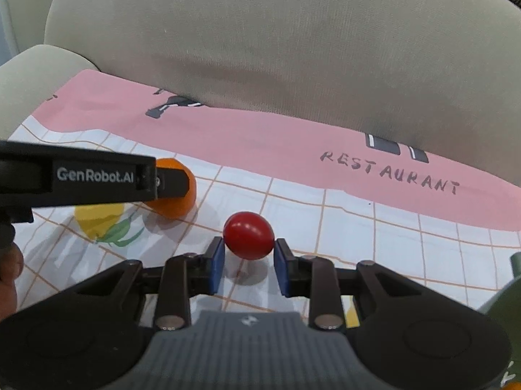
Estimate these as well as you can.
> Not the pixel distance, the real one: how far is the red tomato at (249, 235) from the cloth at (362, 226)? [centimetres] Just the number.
11.8
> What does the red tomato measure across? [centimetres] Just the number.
2.8
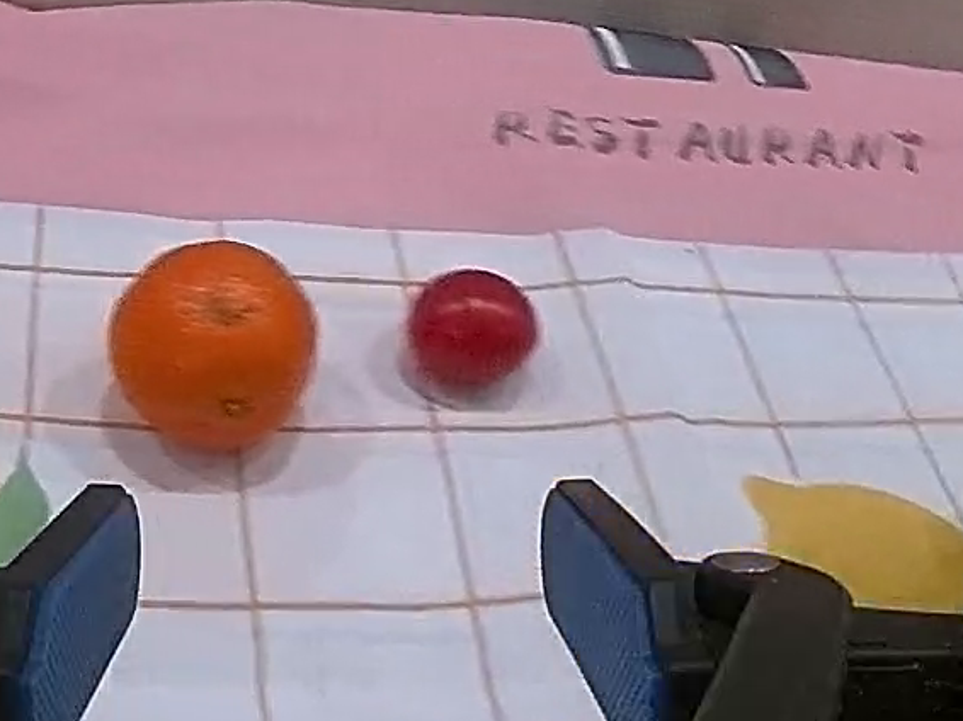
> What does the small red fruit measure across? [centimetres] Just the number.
3.4
